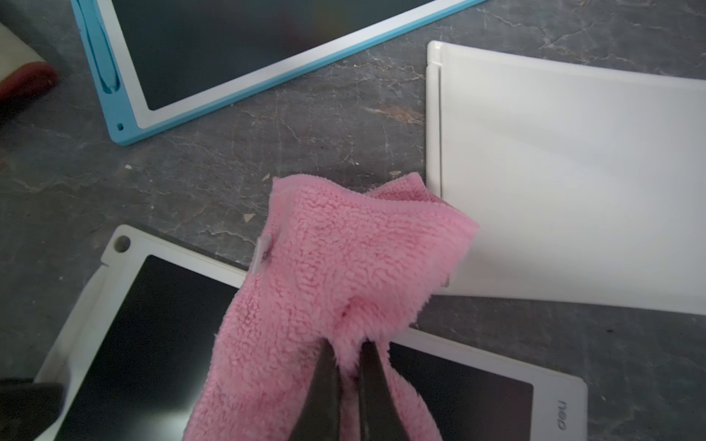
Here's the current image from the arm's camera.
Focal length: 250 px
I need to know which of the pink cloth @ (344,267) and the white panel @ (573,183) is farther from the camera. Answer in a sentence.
Depth comparison of the pink cloth @ (344,267) and the white panel @ (573,183): the farther is the white panel.
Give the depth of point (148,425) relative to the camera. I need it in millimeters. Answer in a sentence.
The distance between the lens and point (148,425) is 113 mm.
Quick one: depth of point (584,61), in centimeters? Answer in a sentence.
Measured from the camera, point (584,61) is 18 cm away.
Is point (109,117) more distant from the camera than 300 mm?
nope
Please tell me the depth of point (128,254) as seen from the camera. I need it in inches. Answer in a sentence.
Relative to the camera, point (128,254) sits at a depth of 5 in.
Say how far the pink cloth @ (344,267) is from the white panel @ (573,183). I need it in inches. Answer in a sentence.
The white panel @ (573,183) lies at a distance from the pink cloth @ (344,267) of about 6 in.
